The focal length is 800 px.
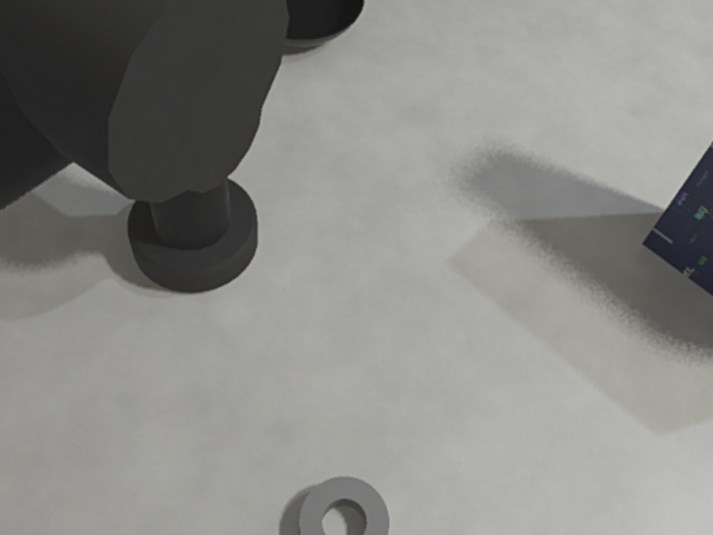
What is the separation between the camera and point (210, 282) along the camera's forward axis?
67.4cm

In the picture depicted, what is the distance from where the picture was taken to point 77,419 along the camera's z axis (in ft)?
2.046

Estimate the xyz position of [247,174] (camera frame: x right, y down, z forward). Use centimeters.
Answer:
(-10.4, -8.8, 75.6)

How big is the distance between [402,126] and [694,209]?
0.289 m

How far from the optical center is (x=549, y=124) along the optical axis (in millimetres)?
820

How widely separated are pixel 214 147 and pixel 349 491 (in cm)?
38.1

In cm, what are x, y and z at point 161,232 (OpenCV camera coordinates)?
(-16.1, -2.9, 66.1)

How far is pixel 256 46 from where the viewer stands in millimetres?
259

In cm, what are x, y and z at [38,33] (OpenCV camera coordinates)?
(-8.7, -6.4, 21.7)

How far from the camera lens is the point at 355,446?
2.066 ft

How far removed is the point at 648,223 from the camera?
765 mm

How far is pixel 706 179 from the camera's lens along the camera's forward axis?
0.649 m

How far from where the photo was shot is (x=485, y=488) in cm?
62.1

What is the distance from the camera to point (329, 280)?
704mm
